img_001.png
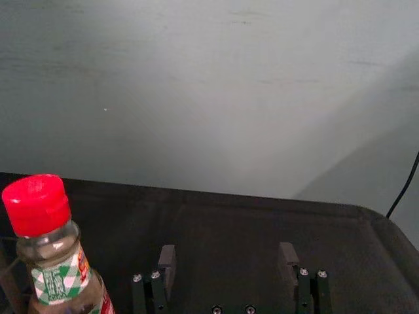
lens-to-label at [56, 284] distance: 16 centimeters
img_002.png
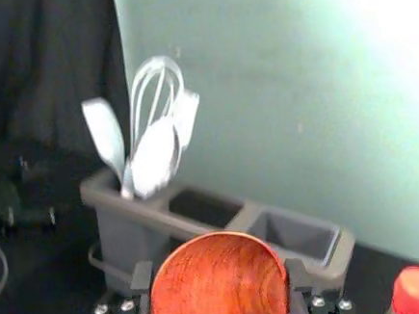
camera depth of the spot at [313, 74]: 78 centimeters
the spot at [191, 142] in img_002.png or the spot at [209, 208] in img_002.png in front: the spot at [209, 208] in img_002.png
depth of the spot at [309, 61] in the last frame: 77 centimeters
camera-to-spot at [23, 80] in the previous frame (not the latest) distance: 69 centimeters
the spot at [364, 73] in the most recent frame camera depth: 73 centimeters
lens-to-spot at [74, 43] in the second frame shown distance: 91 centimeters
